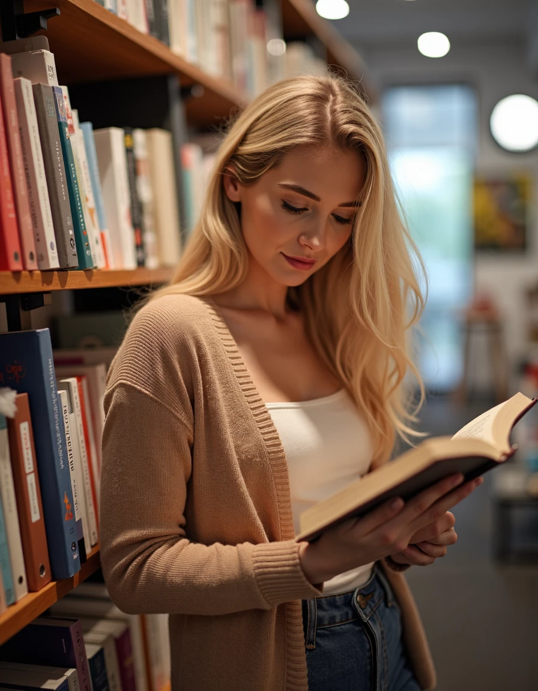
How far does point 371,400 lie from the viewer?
1372mm

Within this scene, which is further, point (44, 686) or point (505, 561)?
point (505, 561)

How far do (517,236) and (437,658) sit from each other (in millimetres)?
5117

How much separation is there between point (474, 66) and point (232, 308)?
6268 mm

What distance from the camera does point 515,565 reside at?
10.5ft

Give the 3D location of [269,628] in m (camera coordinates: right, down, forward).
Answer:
(0.00, 0.46, 1.05)

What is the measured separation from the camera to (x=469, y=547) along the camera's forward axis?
136 inches

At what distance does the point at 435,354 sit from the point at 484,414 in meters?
0.46

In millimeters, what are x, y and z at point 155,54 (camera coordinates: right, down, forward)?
(-229, -585, 1311)

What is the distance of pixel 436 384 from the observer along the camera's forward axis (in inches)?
272

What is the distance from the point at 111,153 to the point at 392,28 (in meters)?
5.53

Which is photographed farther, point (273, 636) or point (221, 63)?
point (221, 63)

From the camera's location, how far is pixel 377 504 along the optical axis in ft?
2.81

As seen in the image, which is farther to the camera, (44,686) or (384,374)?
(384,374)

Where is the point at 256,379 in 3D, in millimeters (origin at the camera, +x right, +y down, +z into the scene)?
(-22, 62, 1179)

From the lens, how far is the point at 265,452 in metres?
1.06

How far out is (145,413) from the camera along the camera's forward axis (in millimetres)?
979

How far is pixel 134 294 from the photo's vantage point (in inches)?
64.2

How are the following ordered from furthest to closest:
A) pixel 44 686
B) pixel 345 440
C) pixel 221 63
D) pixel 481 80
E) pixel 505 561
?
1. pixel 481 80
2. pixel 505 561
3. pixel 221 63
4. pixel 345 440
5. pixel 44 686

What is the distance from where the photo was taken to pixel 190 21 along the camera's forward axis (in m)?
1.64

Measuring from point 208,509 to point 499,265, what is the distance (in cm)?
624

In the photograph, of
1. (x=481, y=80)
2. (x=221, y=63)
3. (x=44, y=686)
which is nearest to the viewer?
(x=44, y=686)

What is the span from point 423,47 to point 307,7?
1.74 metres
